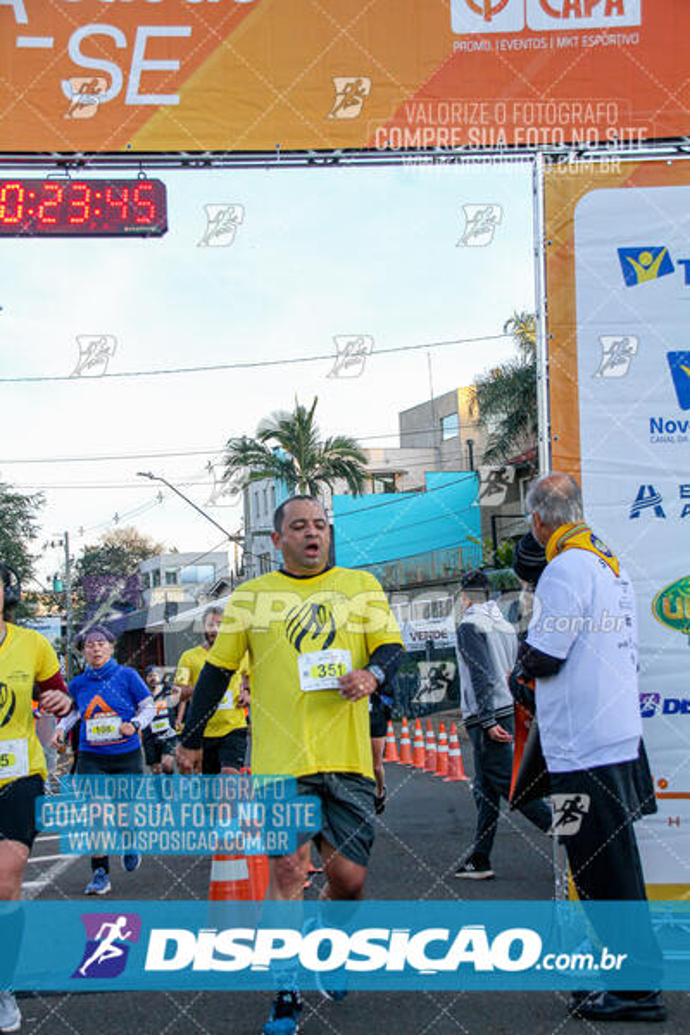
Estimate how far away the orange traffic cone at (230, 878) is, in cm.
590.2
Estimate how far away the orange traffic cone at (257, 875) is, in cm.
637.3
